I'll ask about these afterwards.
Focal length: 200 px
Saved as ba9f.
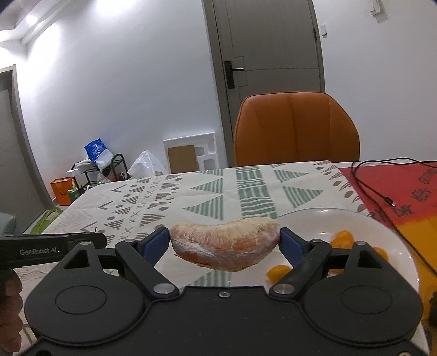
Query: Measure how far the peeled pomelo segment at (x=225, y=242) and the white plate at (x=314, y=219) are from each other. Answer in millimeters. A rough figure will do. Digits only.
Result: 173
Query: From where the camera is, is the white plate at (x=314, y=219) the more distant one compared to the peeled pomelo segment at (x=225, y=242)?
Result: yes
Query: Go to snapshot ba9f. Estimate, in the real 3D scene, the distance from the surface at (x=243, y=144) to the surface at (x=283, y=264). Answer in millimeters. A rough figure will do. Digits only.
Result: 455
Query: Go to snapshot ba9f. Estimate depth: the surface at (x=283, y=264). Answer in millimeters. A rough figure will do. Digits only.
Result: 210
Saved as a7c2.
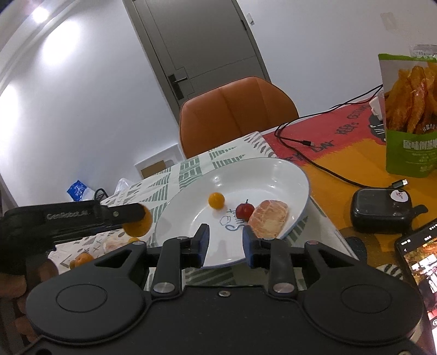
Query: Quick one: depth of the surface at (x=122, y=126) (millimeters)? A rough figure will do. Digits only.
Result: 1553
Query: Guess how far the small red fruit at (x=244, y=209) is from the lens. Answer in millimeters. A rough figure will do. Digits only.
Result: 238
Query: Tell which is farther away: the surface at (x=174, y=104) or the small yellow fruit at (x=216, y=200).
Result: surface at (x=174, y=104)
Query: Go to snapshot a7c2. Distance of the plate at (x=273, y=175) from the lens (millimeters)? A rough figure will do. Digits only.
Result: 276
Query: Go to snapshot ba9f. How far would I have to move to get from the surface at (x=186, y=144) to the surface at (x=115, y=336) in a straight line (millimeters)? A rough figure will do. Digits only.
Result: 1655
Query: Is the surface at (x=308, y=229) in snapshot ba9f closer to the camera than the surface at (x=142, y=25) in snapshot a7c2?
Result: yes
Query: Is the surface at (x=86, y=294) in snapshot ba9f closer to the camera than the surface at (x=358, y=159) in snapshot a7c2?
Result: yes
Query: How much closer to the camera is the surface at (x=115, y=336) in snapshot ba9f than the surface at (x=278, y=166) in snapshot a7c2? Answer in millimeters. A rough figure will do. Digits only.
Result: 240
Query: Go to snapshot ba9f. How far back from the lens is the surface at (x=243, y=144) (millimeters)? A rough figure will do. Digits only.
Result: 616
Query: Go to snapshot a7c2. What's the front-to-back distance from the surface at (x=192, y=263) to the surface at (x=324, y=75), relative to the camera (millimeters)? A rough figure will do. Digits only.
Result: 716
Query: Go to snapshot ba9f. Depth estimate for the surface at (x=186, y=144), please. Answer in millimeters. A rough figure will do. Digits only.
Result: 1628
